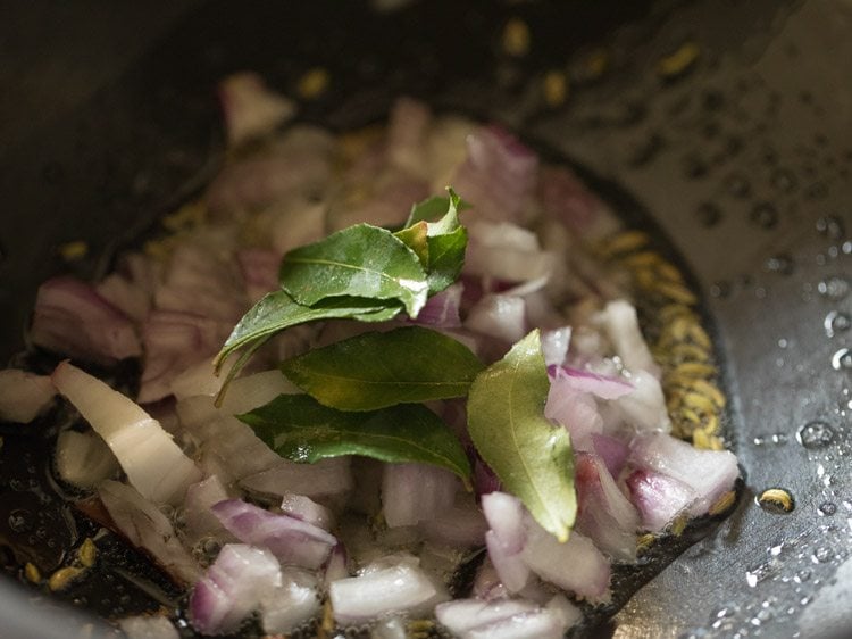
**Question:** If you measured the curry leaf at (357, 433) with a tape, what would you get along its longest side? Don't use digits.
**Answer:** three centimetres

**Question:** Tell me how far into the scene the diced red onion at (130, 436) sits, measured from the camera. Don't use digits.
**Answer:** twenty-one centimetres

